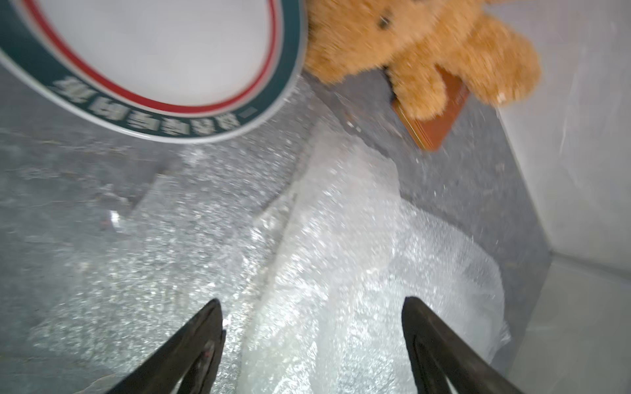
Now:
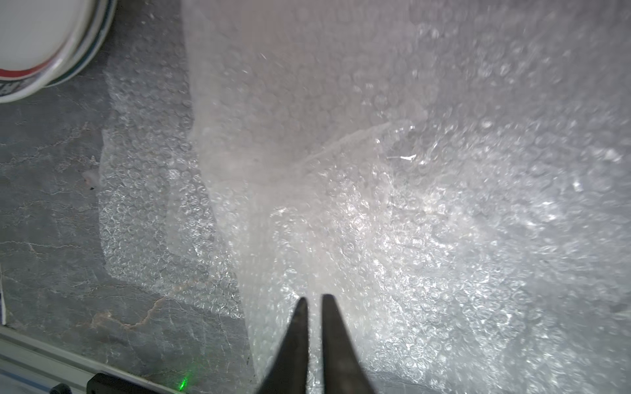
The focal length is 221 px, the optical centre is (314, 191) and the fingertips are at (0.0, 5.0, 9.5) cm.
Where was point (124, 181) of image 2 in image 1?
[153, 233]
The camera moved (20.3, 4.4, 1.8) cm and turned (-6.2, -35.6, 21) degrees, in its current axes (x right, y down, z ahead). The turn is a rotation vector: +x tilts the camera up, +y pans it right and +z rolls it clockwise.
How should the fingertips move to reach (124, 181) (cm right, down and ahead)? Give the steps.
In image 1: (153, 233)
Lens distortion: small
Without the rotation = (153, 233) rotated by (6.2, 35.6, -21) degrees = (327, 225)
Disparity in x = 327 - 124 = 203 px
Pixels from centre = 327 - 314 = 13 px
Depth = (focal length · move right - pixels from centre · move ahead) / disparity = (221 · 20.3 - 13 · 1.8) / 203 = (4486.3 - 23.4) / 203 = 4462.9 / 203 = 22.0 cm
Right of the camera = (x - centre x) · depth / focal length = (124 - 314) · 22.0 / 221 = -18.9 cm
Down from the camera = (y - centre y) · depth / focal length = (181 - 191) · 22.0 / 221 = -1.0 cm
Offset = (right, down, depth) - fingertips = (-18.9, -1.0, 22.0) - (0.0, 5.0, 9.5) = (-18.9, -6.0, 12.5) cm
Between the fingers? no
